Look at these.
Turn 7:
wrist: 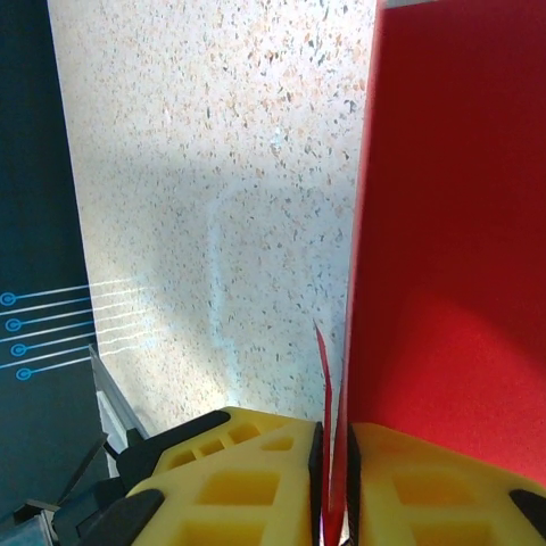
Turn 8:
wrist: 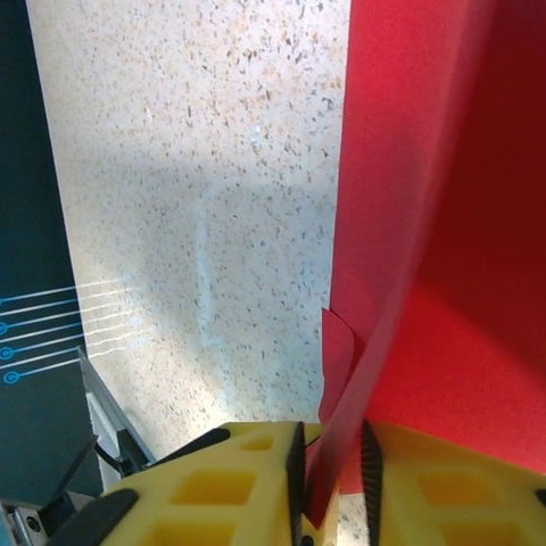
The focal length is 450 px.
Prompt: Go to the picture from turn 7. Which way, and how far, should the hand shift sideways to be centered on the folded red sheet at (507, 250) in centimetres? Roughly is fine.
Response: Right 4 cm.

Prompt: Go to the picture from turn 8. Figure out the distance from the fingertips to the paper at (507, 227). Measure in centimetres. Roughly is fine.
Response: Approximately 6 cm.

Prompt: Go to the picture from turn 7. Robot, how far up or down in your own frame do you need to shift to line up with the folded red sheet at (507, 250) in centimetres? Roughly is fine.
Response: Up 3 cm.

